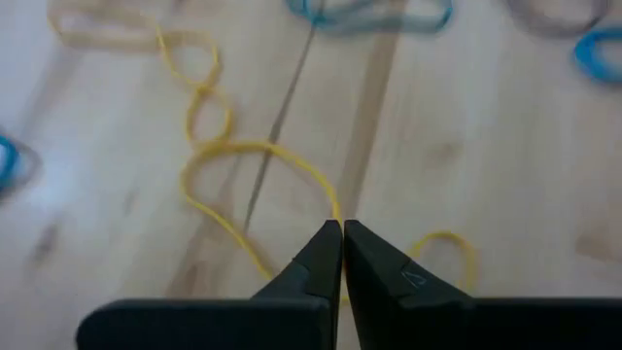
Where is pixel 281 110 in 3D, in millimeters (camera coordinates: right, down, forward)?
(-16, -33, 152)

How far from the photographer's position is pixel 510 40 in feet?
0.522

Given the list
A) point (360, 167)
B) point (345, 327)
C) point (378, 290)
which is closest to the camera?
point (378, 290)

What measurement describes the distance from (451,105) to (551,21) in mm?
76

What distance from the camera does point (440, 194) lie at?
0.443 ft

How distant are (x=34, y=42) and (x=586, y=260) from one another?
28.9cm

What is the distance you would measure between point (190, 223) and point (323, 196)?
0.193ft

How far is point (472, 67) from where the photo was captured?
15.5 centimetres

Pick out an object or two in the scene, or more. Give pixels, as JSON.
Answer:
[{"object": "thin yellow rubber band", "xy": [233, 146]}]

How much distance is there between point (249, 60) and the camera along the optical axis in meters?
0.162

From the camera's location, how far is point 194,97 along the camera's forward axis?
0.157 m

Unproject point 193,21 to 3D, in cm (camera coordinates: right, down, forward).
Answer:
(-6.6, -8.6, 17.3)

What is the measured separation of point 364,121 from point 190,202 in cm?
8.8

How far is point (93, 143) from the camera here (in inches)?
5.95

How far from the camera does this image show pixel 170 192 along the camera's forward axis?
141mm

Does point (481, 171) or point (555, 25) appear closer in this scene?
point (481, 171)

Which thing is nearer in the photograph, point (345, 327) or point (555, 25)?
point (345, 327)

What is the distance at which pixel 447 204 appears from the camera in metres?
0.134
